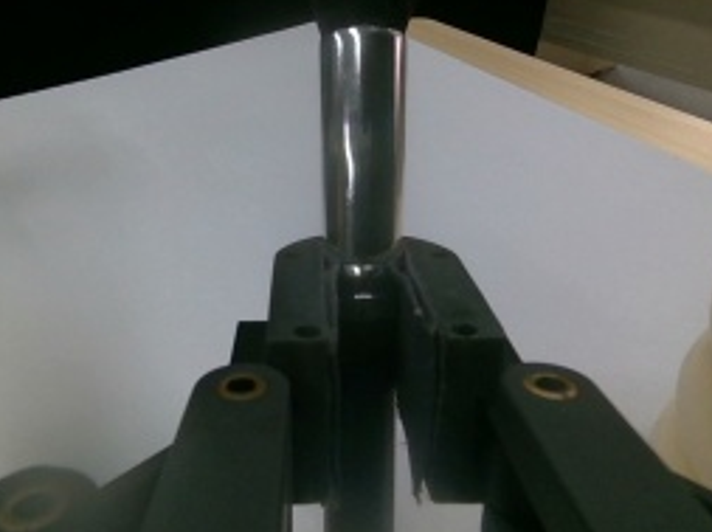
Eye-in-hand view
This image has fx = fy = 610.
how long is the shiny metal ferrule actually, not in the image
=> 0.032 m
Looking at this photo, what's the depth of the shiny metal ferrule?
=> 0.080 m
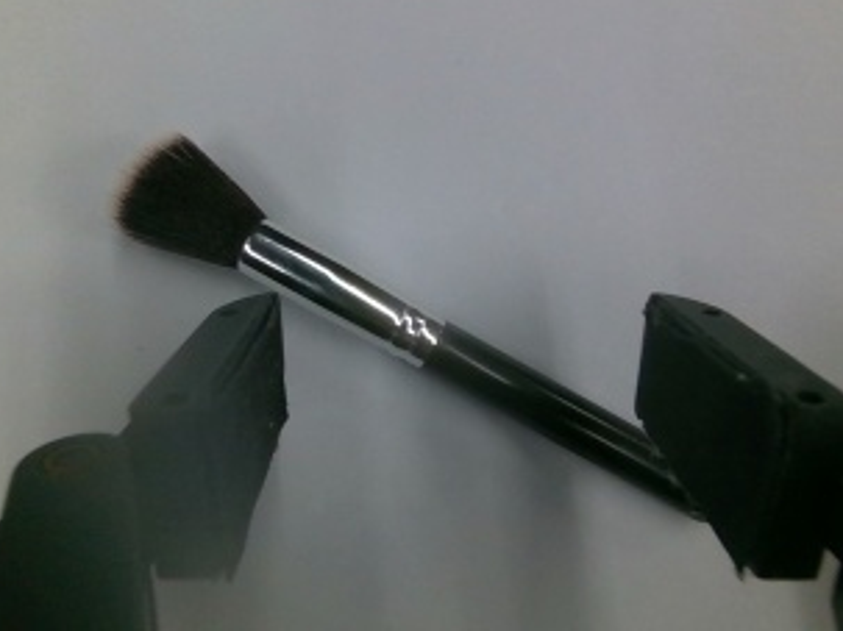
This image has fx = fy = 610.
Looking at this photo, what's the depth of the makeup brush?
=> 0.127 m
